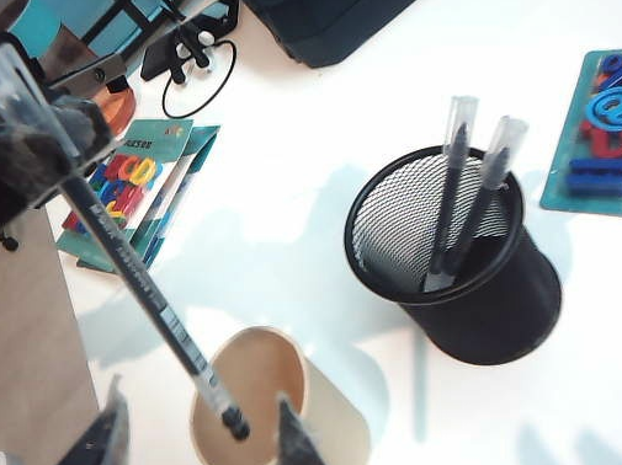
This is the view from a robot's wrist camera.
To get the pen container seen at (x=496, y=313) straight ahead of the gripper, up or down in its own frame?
Down
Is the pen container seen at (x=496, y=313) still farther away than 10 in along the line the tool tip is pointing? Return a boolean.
False
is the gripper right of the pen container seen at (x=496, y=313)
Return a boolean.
False
